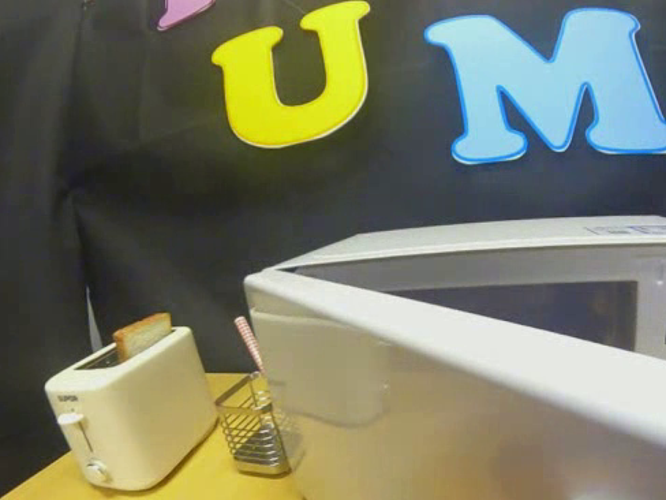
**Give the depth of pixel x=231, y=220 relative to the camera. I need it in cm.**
80.3 cm.

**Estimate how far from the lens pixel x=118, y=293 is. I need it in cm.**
91.0 cm.

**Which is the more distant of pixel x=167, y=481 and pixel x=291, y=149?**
Pixel x=291, y=149.

